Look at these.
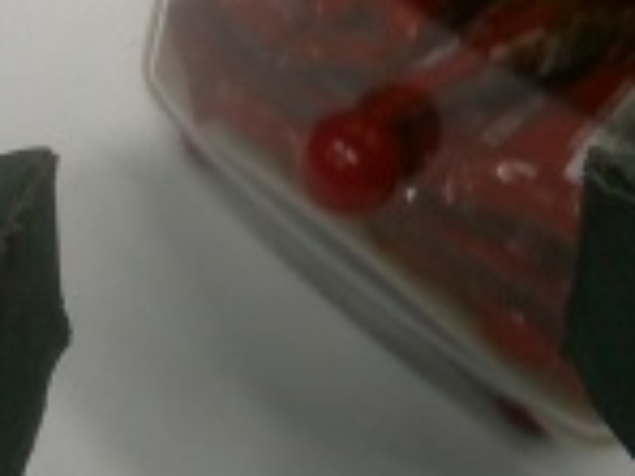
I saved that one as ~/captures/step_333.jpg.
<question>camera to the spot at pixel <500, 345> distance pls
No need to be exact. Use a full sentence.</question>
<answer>Along the camera's viewing axis, the spot at pixel <500, 345> is 0.18 m out.</answer>
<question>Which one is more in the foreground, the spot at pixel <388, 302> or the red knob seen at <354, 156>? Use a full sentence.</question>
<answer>Out of the spot at pixel <388, 302> and the red knob seen at <354, 156>, closest to the camera is the red knob seen at <354, 156>.</answer>
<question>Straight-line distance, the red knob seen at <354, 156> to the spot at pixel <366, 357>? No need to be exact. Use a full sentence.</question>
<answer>The vector from the red knob seen at <354, 156> to the spot at pixel <366, 357> has a length of 0.06 m.</answer>
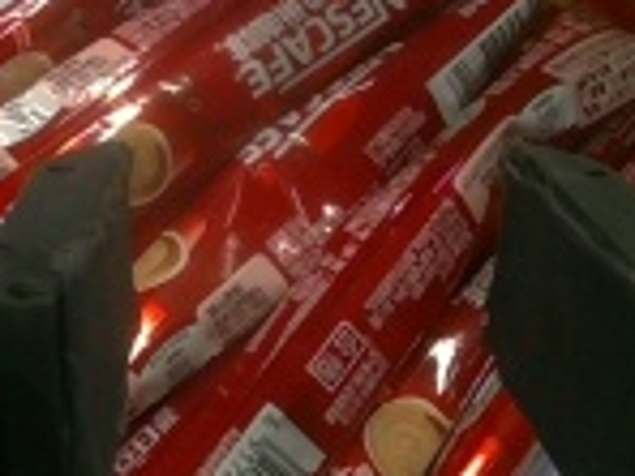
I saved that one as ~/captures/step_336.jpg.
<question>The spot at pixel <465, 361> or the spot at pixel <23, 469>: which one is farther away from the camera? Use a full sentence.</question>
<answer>Of the pair the spot at pixel <465, 361> and the spot at pixel <23, 469>, the one farther out is the spot at pixel <465, 361>.</answer>
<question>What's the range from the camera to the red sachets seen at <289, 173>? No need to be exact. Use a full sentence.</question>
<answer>The range from the camera to the red sachets seen at <289, 173> is 0.16 m.</answer>
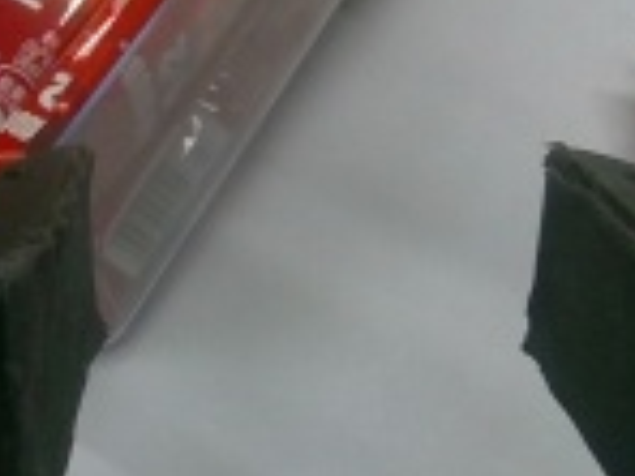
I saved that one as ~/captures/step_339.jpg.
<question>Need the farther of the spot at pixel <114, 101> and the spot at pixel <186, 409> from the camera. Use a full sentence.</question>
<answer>As for the spot at pixel <114, 101> and the spot at pixel <186, 409>, the farther away is the spot at pixel <186, 409>.</answer>
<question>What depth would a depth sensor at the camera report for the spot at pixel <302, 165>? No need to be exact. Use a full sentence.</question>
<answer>Along the camera's viewing axis, the spot at pixel <302, 165> is 0.20 m out.</answer>
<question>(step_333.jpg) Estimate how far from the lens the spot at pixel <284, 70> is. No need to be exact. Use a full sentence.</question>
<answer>Along the camera's viewing axis, the spot at pixel <284, 70> is 0.18 m out.</answer>
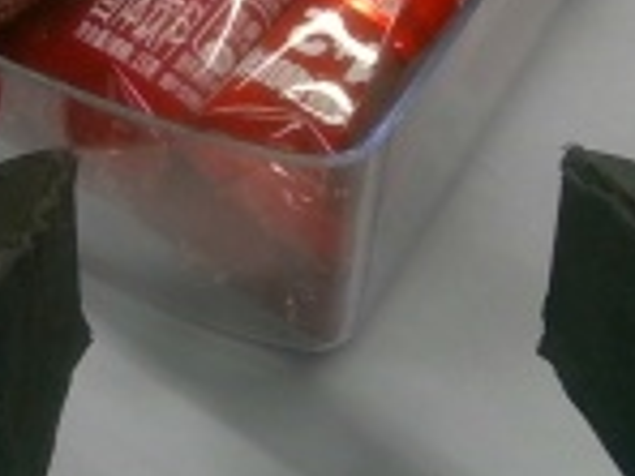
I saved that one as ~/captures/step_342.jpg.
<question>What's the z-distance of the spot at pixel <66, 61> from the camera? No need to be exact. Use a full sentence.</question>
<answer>The range from the camera to the spot at pixel <66, 61> is 0.12 m.</answer>
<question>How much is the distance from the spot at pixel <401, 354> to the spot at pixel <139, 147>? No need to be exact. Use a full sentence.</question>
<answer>Measured in 3D, the distance from the spot at pixel <401, 354> to the spot at pixel <139, 147> is 0.07 m.</answer>
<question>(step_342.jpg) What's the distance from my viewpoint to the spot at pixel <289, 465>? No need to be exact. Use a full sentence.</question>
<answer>From where the picture was taken, the spot at pixel <289, 465> is about 0.13 m away.</answer>
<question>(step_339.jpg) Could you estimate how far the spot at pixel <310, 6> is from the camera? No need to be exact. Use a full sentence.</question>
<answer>From where the picture was taken, the spot at pixel <310, 6> is about 0.18 m away.</answer>
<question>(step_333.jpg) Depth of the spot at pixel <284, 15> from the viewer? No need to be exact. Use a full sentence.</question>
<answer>The spot at pixel <284, 15> has a depth from the camera of 0.17 m.</answer>
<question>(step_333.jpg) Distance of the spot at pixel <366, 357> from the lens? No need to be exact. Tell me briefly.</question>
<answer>The depth of the spot at pixel <366, 357> is 0.20 m.</answer>
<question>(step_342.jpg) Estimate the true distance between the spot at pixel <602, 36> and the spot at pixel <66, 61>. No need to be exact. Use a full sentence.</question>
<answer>Going straight from the spot at pixel <602, 36> to the spot at pixel <66, 61> covers 0.11 m.</answer>
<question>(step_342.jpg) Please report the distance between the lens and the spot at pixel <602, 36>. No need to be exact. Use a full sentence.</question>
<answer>The spot at pixel <602, 36> appears at a camera distance of 0.19 m.</answer>
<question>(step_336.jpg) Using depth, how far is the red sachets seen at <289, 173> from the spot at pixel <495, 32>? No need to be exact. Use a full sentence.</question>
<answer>The red sachets seen at <289, 173> and the spot at pixel <495, 32> sit about 0.05 m from each other.</answer>
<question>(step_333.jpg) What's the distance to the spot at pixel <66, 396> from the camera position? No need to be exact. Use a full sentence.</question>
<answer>From the lens, the spot at pixel <66, 396> is about 0.17 m away.</answer>
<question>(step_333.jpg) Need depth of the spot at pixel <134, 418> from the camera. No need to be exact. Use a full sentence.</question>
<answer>The depth at the spot at pixel <134, 418> is 0.17 m.</answer>
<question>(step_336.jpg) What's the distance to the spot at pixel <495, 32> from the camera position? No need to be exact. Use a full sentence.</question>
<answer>The spot at pixel <495, 32> is at a depth of 0.17 m.</answer>
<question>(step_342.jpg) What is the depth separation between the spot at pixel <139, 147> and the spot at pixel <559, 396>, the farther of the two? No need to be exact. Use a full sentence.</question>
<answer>Relative to the spot at pixel <139, 147>, the spot at pixel <559, 396> is further back by 0.06 m.</answer>
